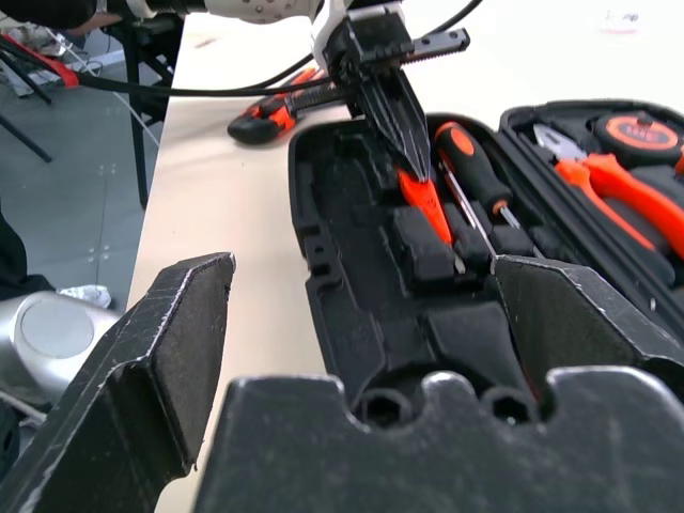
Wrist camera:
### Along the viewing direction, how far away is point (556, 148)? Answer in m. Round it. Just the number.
0.28

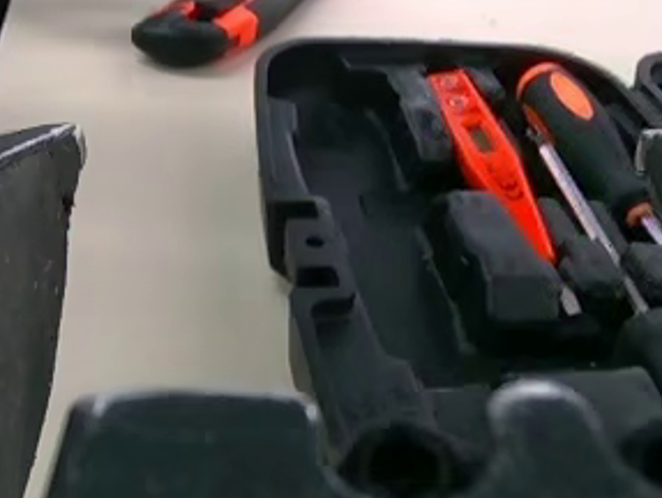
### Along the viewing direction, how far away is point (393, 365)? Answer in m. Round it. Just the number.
0.21

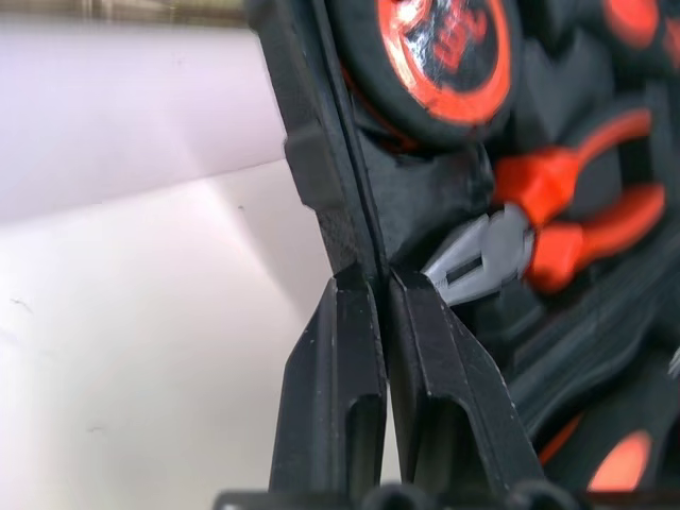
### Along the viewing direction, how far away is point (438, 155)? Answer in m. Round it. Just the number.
0.12

